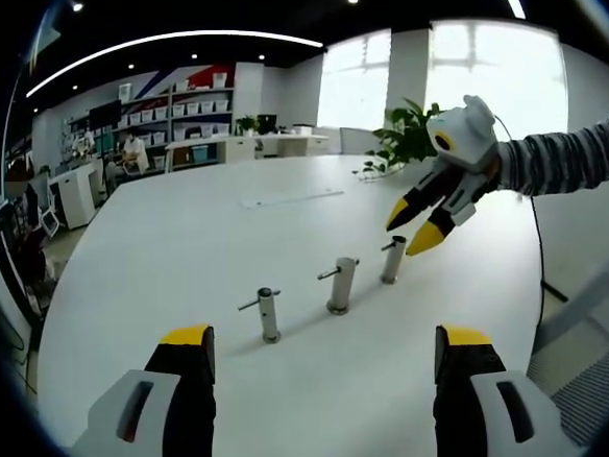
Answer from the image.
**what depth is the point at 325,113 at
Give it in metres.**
~3.988m.

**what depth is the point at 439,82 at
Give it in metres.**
~1.923m.

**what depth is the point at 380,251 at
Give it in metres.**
~0.348m.

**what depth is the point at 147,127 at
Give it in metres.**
~3.588m.

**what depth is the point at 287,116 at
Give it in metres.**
~5.200m.

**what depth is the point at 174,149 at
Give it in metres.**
~3.911m.

